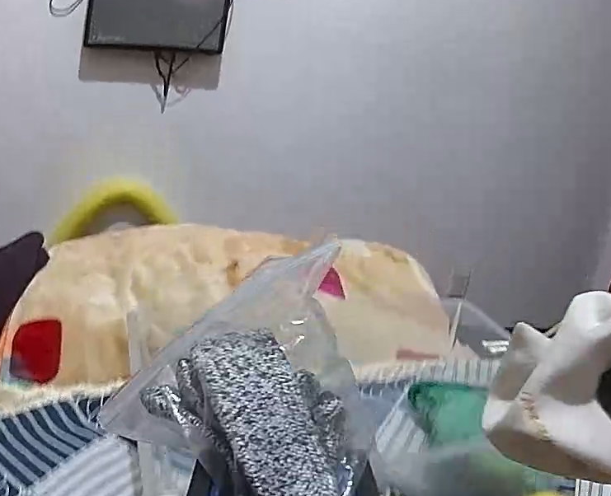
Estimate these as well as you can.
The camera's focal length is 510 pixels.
quick q: pixel <249, 427> farther from cam than pixel <91, 297>? Write 1 for yes and 0 for no.
Answer:
0
How far does the camera sit from pixel <9, 50> in cm? Digits only.
Answer:
122
How far does the camera sit from pixel <152, 91> in cm? Digits only.
Answer:
140
What distance is pixel <120, 23> from the camera at in cm? Digits only.
Answer:
124
Quick one: depth of pixel <58, 74> in cm? Digits only.
Answer:
130
Estimate how far from the lens pixel <114, 119> is. Measure in cm. Digits only.
Answer:
139
I want to know how far pixel <152, 91> is from pixel <9, 50>. Measure in cm. Digits only.
Answer:
46
